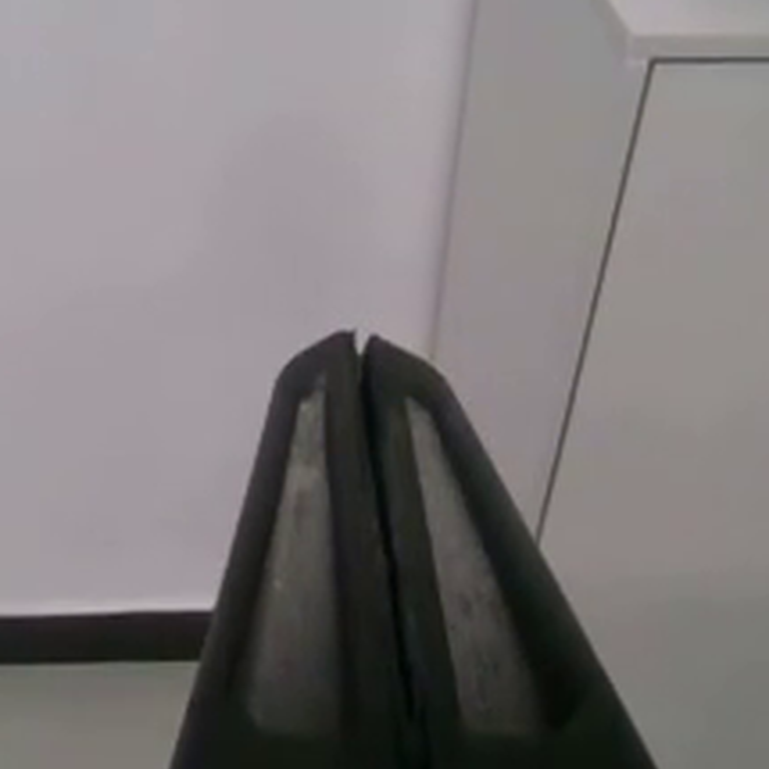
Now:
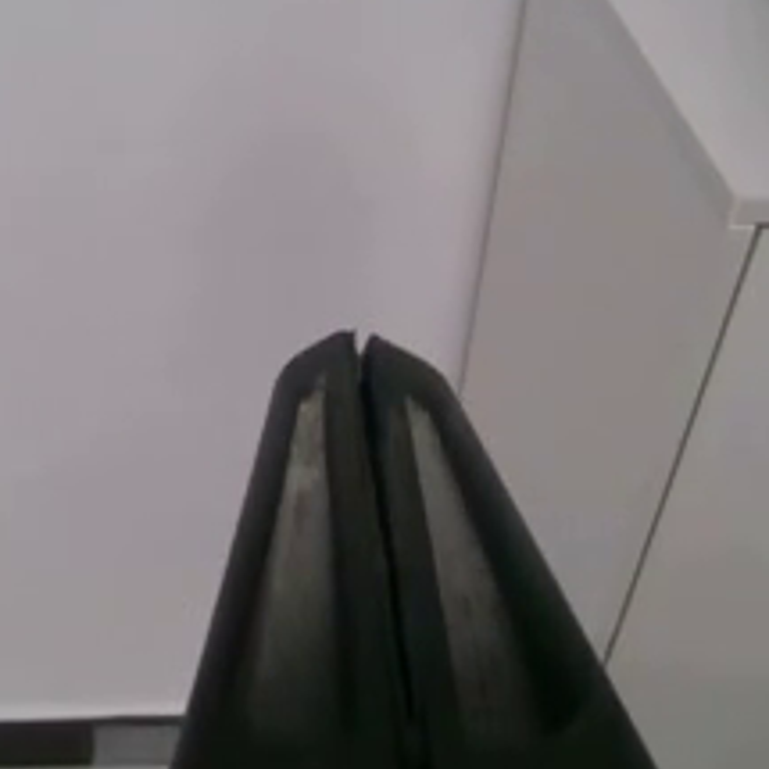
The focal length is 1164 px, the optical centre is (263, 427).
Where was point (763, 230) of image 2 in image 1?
[656, 66]
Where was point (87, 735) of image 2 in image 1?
[105, 630]
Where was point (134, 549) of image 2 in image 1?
[147, 442]
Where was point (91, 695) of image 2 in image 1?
[109, 590]
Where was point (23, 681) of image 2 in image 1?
[46, 575]
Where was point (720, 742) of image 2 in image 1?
[660, 561]
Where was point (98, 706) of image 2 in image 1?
[116, 601]
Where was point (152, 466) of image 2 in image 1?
[163, 361]
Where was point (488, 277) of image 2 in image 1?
[460, 175]
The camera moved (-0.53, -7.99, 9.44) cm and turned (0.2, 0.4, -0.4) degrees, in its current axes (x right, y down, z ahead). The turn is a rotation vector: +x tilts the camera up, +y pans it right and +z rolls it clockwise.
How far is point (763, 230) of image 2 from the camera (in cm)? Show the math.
Same point in image 1: (656, 66)
Lens distortion: small
Corrected for the turn = (656, 66) rotated by (-0.2, -0.4, 0.4) degrees = (649, 74)
Shift in y = 74 - 230 = -156 px
Pixels from centre = 74 - 427 = -353 px
Depth = (focal length × move down - pixels from centre × move ahead) / shift = (1164 × (-7.99) - (-353) × 9.44) / (-156) = (-9300.36 - (-3332.32)) / (-156) = -5968.04 / (-156) = 38.3 cm
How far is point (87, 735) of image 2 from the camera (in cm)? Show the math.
Same point in image 1: (105, 630)
Lens distortion: small
Corrected for the turn = (105, 630) rotated by (-0.2, -0.4, 0.4) degrees = (95, 633)
Shift in y = 633 - 735 = -102 px
Pixels from centre = 633 - 427 = 206 px
Depth = (focal length × move down - pixels from centre × move ahead) / shift = (1164 × (-7.99) - 206 × 9.44) / (-102) = (-9300.36 - 1944.64) / (-102) = -11245 / (-102) = 110.2 cm
